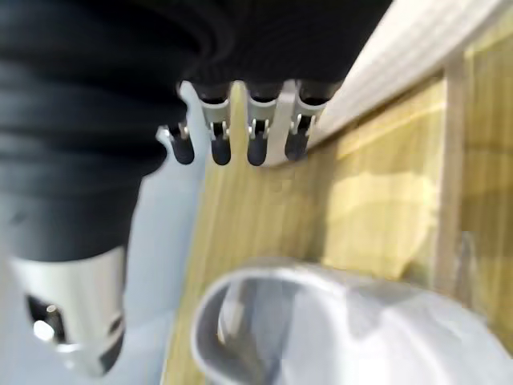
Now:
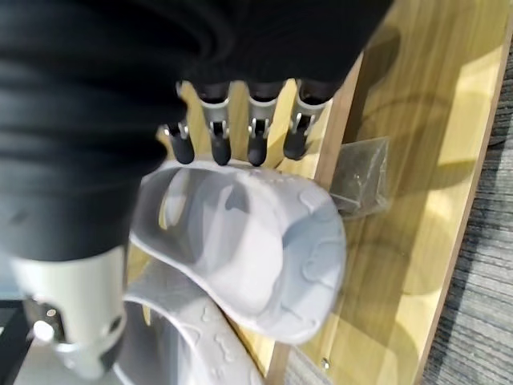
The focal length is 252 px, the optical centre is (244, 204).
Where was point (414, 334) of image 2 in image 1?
out of view
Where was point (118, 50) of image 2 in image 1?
on the gripper
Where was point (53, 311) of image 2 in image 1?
on the gripper
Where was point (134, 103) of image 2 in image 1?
on the gripper
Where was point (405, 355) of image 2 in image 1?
out of view
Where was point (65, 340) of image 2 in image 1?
on the gripper
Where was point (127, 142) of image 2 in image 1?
on the gripper
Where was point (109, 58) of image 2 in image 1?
on the gripper
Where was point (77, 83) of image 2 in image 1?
on the gripper
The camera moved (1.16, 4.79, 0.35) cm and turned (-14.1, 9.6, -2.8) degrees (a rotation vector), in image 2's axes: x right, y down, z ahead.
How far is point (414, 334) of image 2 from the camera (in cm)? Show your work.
Same point in image 1: out of view, so can't triangulate
Depth by eye ≈ 27.5 cm
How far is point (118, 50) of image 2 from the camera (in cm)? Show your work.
Same point in image 1: it moves with the camera, so can't triangulate
Depth by eye ≈ 4.3 cm
